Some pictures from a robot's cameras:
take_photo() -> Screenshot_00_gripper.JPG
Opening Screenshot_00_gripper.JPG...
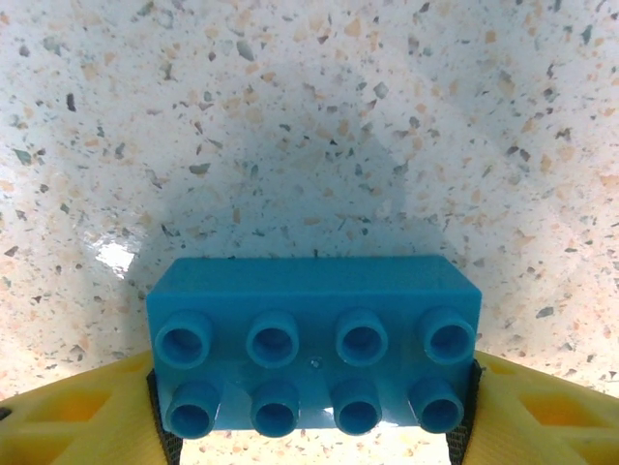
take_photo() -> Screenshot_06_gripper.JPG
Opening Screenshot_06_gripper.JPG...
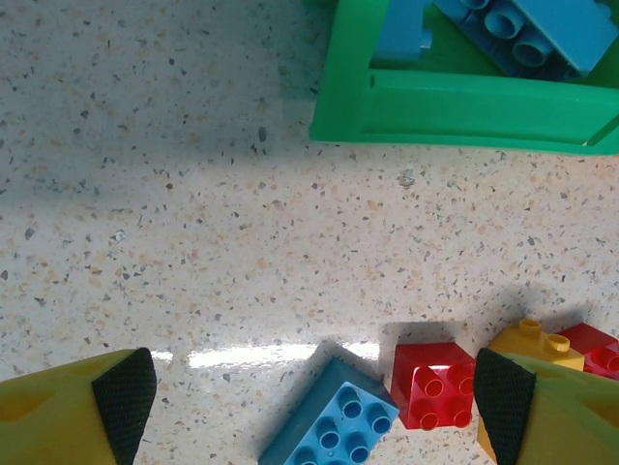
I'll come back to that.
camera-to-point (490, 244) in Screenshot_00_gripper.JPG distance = 9 cm.
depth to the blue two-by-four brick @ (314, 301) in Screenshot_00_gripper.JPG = 7 cm.
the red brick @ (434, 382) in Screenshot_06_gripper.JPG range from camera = 16 cm.
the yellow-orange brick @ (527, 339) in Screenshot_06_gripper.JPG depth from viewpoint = 17 cm.
